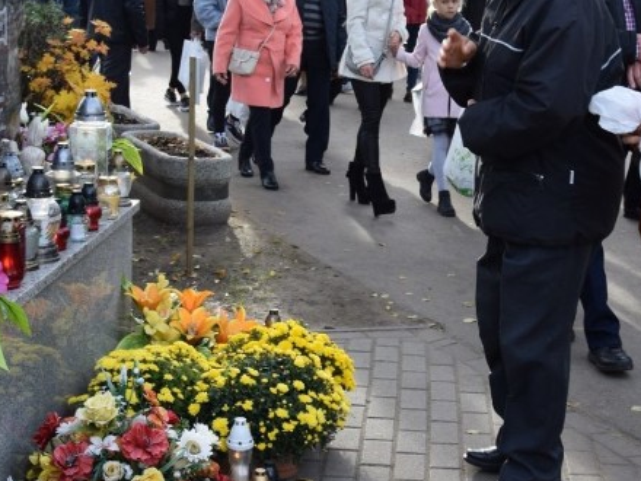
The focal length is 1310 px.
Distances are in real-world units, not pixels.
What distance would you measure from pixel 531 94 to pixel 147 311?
1945mm

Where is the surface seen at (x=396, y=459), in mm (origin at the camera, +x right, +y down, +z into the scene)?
(295, 843, 5073)

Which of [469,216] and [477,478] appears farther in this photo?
[469,216]

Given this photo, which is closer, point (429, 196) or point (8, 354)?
point (8, 354)

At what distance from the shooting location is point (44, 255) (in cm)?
449

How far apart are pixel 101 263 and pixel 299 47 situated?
5.45 metres

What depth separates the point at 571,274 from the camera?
4529mm

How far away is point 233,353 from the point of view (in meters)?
5.07

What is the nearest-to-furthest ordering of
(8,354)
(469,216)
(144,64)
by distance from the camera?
1. (8,354)
2. (469,216)
3. (144,64)

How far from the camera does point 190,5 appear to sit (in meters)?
16.3

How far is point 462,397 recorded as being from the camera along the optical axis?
580 cm

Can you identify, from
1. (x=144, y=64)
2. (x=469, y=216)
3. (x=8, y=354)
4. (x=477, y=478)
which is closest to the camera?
(x=8, y=354)

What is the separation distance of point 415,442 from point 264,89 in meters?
5.46

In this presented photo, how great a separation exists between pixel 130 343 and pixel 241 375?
2.29 feet

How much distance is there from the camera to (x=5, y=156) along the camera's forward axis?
5.31 meters

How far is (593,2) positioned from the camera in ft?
14.3

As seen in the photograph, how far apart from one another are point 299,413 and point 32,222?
3.71ft

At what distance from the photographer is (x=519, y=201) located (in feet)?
14.6

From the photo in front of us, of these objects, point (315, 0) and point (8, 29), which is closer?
point (8, 29)

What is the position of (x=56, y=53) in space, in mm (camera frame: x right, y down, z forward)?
(-1359, -965, 6846)

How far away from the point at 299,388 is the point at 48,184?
115cm

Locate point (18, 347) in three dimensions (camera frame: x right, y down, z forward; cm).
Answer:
(-94, 33, 419)

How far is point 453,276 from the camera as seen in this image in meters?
8.07
